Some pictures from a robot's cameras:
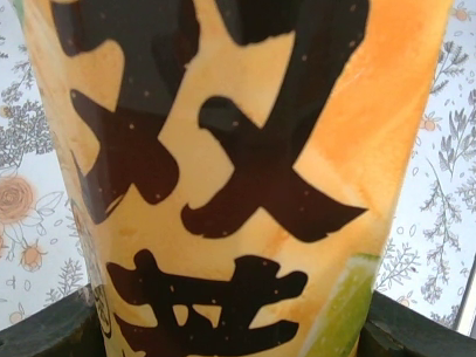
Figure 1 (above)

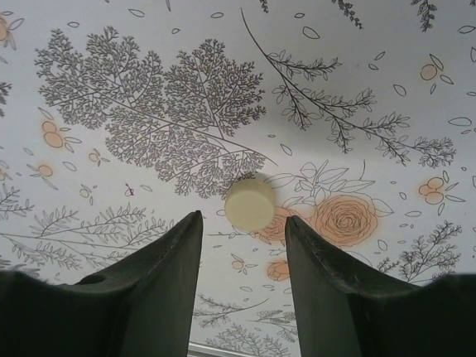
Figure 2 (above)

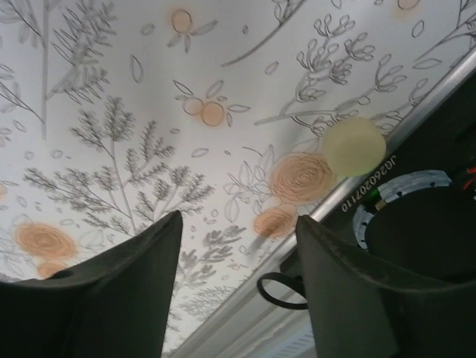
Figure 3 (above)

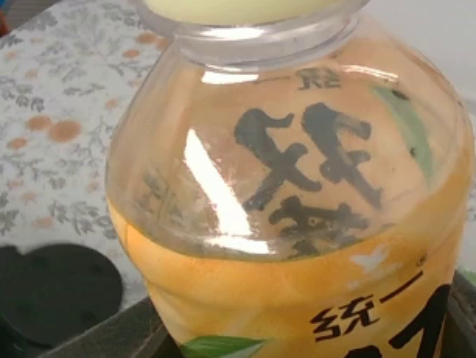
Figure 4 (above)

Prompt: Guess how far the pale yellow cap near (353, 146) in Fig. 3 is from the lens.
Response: 14.8 centimetres

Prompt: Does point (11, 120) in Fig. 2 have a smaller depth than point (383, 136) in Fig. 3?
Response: no

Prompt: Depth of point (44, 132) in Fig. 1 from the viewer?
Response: 39.9 centimetres

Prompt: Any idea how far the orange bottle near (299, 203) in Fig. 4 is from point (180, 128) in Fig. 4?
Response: 1.9 centimetres

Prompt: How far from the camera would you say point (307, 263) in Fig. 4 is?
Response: 7.7 centimetres

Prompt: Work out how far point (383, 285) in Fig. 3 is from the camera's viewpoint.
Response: 6.2 centimetres

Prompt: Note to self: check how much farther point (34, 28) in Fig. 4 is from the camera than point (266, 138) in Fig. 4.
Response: 86.9 centimetres

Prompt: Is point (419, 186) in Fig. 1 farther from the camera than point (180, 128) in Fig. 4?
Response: yes

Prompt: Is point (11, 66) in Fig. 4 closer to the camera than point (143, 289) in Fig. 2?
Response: no

